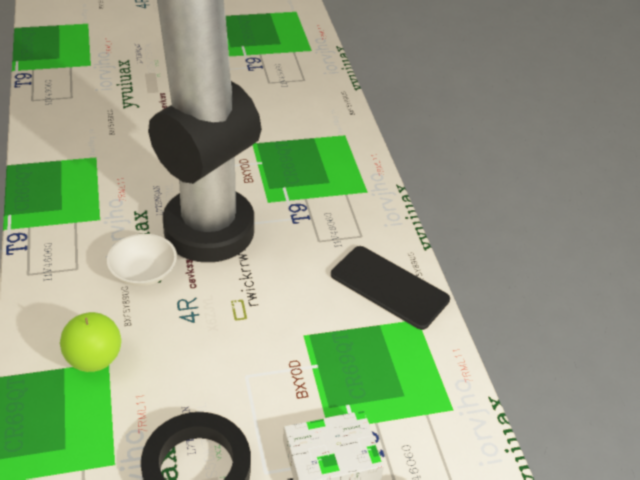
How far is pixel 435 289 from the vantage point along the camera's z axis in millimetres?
1080

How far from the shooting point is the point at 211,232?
1.089 meters

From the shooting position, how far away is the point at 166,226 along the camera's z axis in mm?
1095

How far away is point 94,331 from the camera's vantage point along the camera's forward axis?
93.0 centimetres

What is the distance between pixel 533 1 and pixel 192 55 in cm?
242.9

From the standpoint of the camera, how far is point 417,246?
3.759 ft

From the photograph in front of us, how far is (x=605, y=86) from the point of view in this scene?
8.819 ft

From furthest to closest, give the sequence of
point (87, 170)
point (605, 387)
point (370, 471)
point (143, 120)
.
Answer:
point (605, 387) > point (143, 120) > point (87, 170) > point (370, 471)

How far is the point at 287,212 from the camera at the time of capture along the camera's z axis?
1.177m

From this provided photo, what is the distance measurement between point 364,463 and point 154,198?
1.667 ft

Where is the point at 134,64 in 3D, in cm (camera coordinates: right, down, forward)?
(-31.3, -29.6, 141.2)

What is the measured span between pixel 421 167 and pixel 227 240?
4.379ft

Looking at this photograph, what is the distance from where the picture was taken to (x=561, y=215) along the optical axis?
2232 mm

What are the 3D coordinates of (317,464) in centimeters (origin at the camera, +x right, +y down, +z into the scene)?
(-0.3, 23.2, 86.6)

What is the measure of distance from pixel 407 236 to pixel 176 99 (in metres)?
0.381

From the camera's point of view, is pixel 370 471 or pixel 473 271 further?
pixel 473 271

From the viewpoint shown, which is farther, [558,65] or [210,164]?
[558,65]

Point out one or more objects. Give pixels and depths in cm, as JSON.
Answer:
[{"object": "phone", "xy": [391, 287], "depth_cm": 107.7}]
